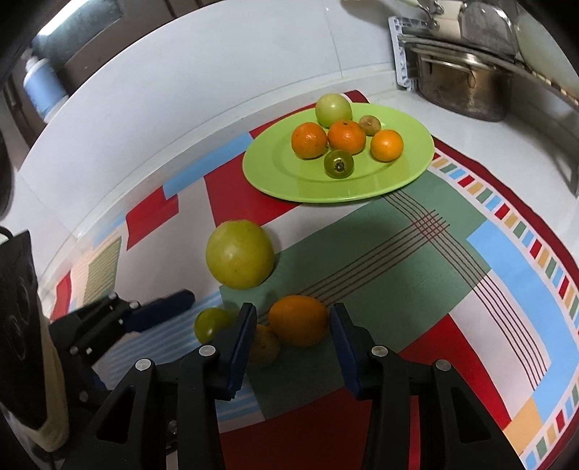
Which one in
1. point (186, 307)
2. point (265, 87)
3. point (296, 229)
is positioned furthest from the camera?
point (265, 87)

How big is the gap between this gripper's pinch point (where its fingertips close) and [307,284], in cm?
3.0

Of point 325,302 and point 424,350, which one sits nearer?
point 424,350

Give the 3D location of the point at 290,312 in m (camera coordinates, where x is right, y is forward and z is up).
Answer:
(-0.001, 0.118, -0.035)

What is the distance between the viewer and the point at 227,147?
300 mm

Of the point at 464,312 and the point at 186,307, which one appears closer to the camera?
the point at 464,312

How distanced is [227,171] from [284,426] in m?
0.286

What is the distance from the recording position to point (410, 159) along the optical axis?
0.180m

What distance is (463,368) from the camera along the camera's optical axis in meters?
0.090

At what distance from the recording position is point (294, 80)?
28.8 centimetres

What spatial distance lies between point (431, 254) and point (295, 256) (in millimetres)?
103

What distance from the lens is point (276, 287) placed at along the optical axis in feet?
0.527

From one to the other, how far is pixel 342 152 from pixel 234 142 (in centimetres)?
18.8

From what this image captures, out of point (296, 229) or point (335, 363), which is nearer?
point (335, 363)

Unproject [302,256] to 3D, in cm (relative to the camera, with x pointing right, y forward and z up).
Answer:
(0.7, 17.0, -0.6)

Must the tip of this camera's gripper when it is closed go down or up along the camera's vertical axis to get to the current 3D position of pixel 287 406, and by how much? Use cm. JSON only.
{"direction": "down", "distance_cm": 5.9}

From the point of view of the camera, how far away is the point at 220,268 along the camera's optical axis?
0.141m

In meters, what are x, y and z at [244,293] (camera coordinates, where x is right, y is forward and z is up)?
(-0.037, 0.165, -0.034)

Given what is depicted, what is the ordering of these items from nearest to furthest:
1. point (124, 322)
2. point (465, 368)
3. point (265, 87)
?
1. point (465, 368)
2. point (124, 322)
3. point (265, 87)

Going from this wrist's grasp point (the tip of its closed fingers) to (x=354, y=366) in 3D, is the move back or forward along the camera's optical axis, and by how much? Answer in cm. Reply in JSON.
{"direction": "back", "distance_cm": 5.8}

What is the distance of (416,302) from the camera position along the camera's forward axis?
0.125 m

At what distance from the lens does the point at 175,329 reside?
0.162m

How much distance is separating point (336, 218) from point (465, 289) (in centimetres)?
11.7

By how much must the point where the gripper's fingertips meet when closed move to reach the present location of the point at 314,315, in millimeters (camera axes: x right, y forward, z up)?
(11, -12, 0)

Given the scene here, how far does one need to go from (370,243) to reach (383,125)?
0.180 m

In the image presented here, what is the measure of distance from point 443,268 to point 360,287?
0.206 ft

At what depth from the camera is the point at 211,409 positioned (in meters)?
0.052
